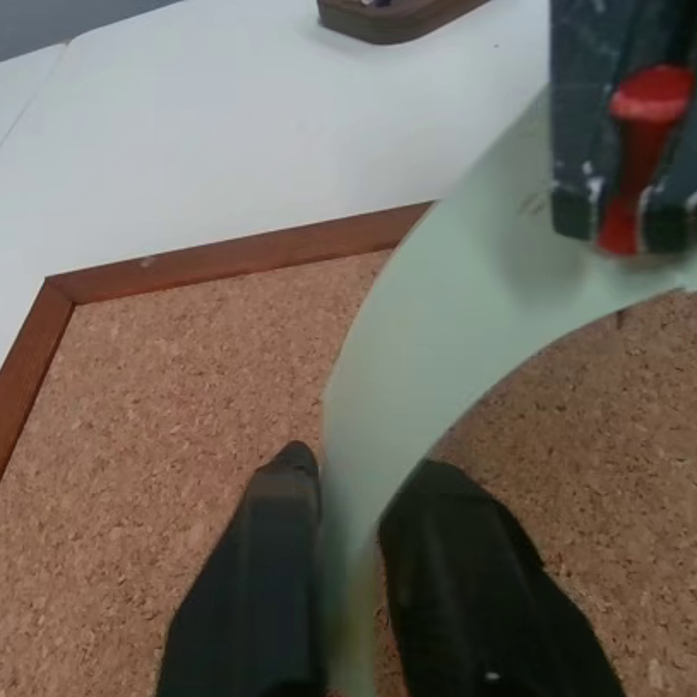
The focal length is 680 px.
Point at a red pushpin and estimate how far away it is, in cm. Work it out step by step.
Location: (651, 101)
Edges: (599, 246), (662, 65)
Apparent size = √((662 − 599)² + (246 − 65)²) = 192 px
True size ≈ 1.6 cm
Distance = focal length × true size ÷ apparent size = 680 × 1.6 ÷ 192 = 5.7 cm
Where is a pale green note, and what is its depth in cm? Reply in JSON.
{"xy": [483, 286], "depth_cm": 7.6}
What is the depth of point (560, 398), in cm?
14.8
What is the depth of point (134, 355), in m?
0.203
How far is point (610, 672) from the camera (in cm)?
6.3
